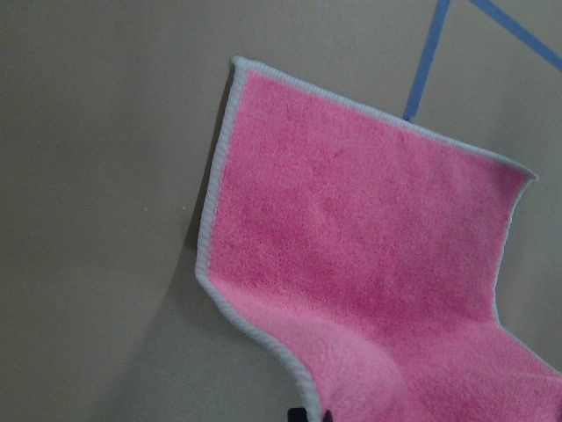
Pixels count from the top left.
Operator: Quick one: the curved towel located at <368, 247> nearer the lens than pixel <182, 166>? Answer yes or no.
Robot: No.
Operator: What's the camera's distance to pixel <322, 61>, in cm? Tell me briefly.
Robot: The camera is separated from pixel <322, 61> by 25.2 centimeters.
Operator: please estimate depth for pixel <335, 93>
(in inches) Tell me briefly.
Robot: Pixel <335, 93> lies at roughly 10.1 inches from the camera.
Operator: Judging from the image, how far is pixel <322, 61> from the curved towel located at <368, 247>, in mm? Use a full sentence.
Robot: The segment joining pixel <322, 61> and the curved towel located at <368, 247> has a length of 122 millimeters.
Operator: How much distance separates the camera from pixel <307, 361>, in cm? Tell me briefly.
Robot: The camera is separated from pixel <307, 361> by 16.7 centimeters.
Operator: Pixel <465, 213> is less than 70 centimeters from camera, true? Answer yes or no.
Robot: Yes.
